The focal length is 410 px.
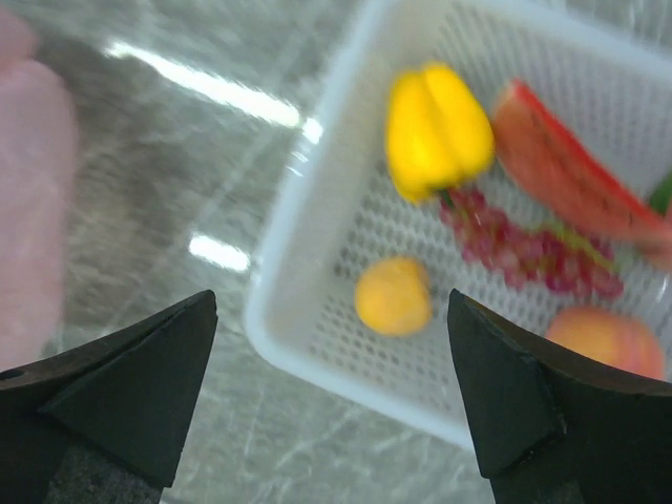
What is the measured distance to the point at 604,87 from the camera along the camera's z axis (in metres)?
0.256

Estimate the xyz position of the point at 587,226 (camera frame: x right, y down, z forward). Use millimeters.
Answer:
(181, -18, 305)

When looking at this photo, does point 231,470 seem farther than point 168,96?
Yes

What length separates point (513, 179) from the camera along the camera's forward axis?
322 mm

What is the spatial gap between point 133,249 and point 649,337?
434mm

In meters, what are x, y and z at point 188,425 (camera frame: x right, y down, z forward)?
(-0.048, 0.054, 0.125)

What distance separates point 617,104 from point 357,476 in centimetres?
38.9

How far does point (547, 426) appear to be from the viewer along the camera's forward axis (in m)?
0.075

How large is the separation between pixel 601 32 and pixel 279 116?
0.760 feet

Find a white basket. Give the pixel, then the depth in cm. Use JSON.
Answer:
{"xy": [289, 252], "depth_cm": 26.7}

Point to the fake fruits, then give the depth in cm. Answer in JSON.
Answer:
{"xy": [437, 128], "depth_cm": 27.3}

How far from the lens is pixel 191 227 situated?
372mm

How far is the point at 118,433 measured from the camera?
8.7cm

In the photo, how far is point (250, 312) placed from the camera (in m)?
0.272

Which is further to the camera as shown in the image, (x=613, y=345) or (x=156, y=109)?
(x=156, y=109)

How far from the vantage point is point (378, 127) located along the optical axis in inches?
12.32

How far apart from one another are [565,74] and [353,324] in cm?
22.9

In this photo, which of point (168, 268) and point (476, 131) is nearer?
point (476, 131)

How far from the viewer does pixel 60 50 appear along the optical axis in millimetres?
350
